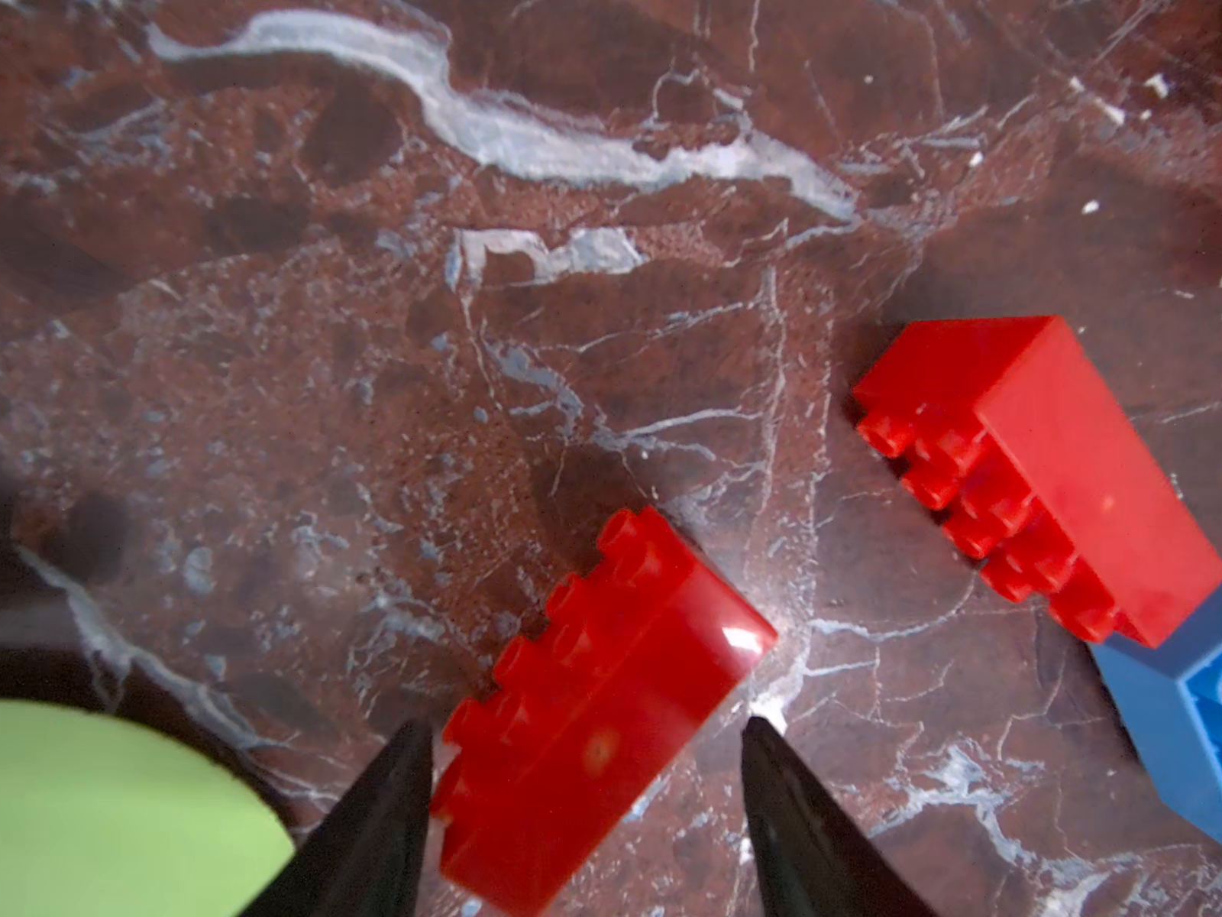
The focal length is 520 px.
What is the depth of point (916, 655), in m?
0.127
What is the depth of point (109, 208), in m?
0.086
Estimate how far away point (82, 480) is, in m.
0.093
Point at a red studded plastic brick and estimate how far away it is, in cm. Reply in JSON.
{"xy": [605, 698], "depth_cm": 8.3}
